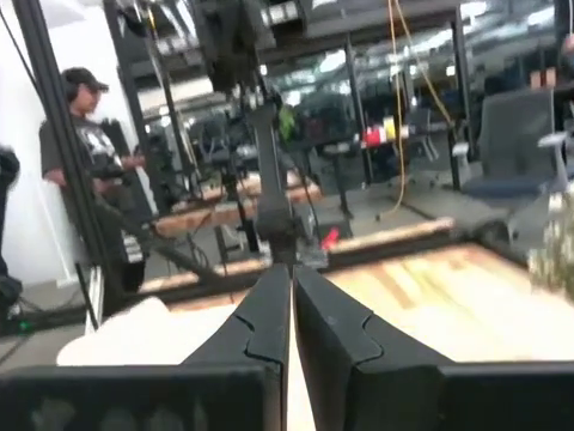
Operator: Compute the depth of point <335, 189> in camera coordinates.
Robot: 5179 mm
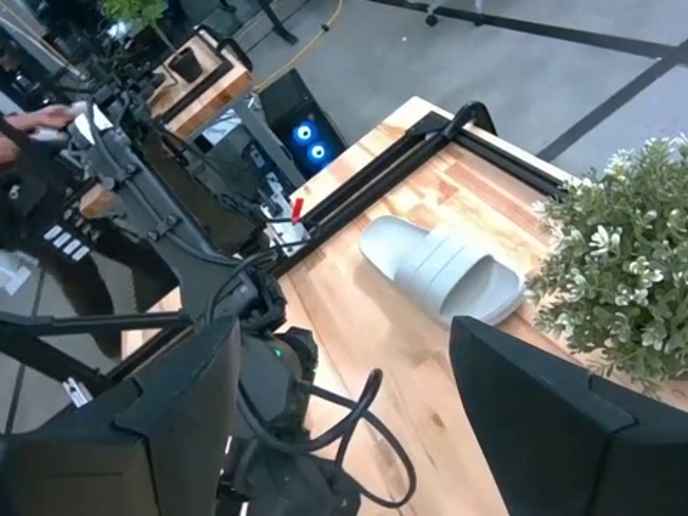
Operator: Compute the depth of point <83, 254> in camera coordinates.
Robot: 1798 mm
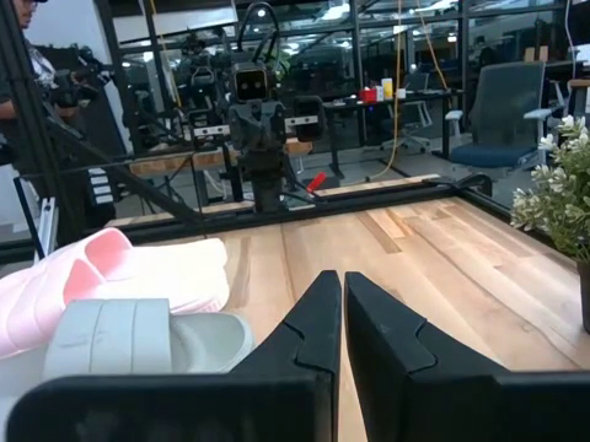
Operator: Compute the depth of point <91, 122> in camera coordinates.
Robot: 1851 mm
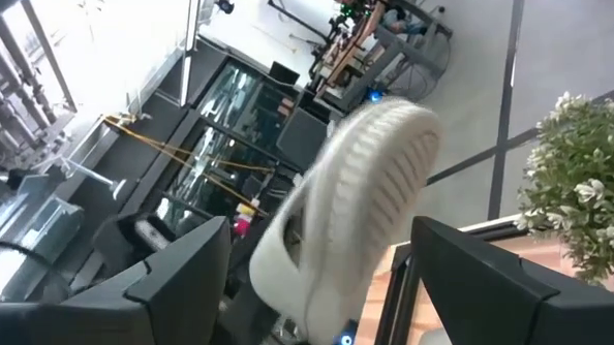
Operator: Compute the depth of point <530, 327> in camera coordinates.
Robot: 62 mm
